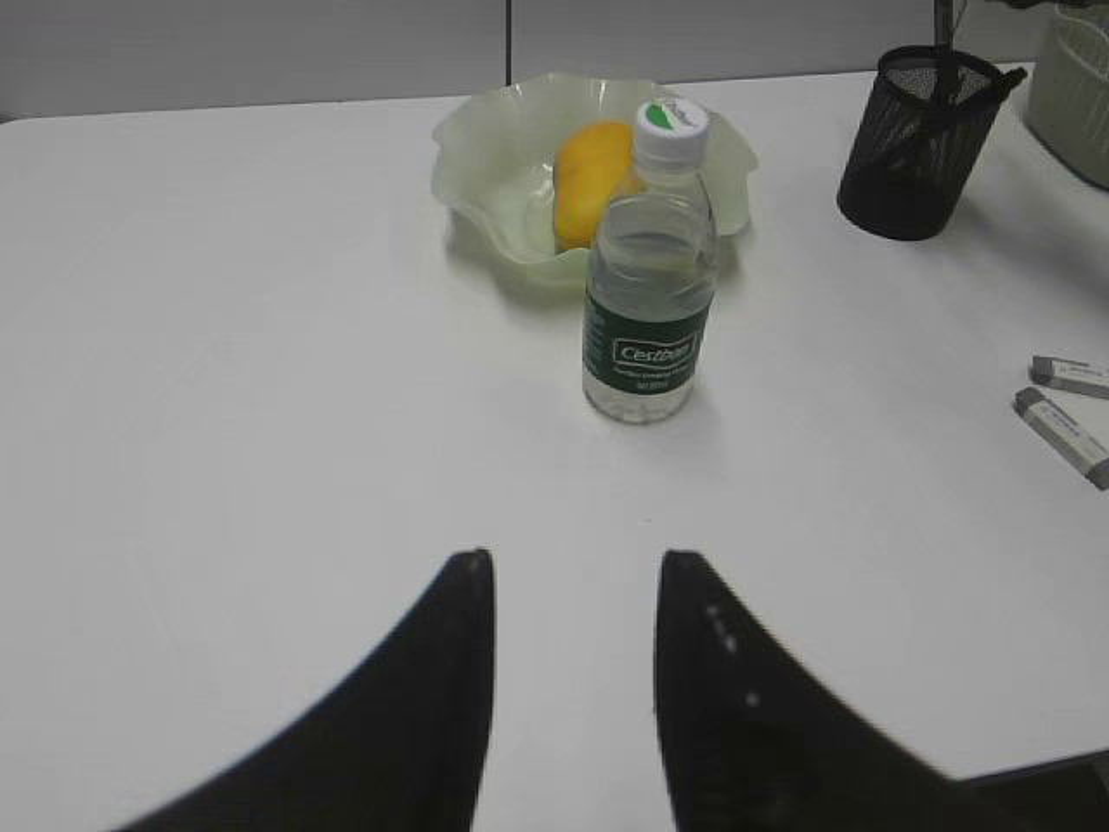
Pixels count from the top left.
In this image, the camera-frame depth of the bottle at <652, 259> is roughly 0.39m.
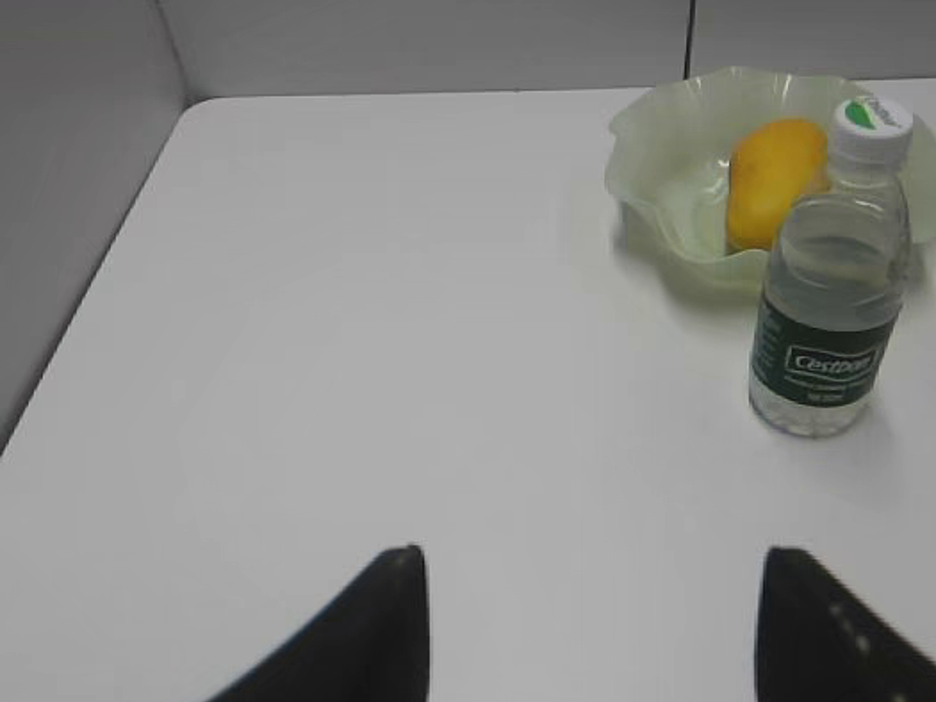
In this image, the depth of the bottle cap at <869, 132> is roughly 0.34m.
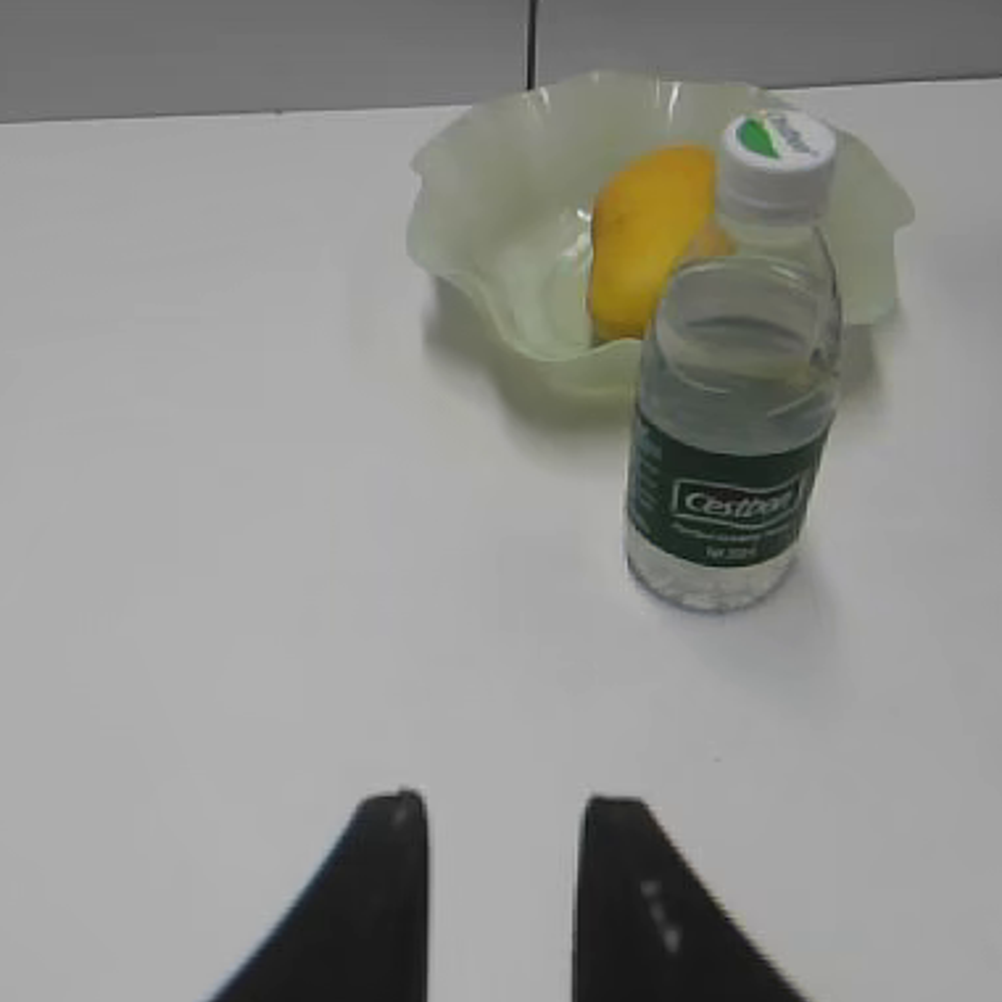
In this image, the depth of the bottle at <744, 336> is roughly 0.38m.
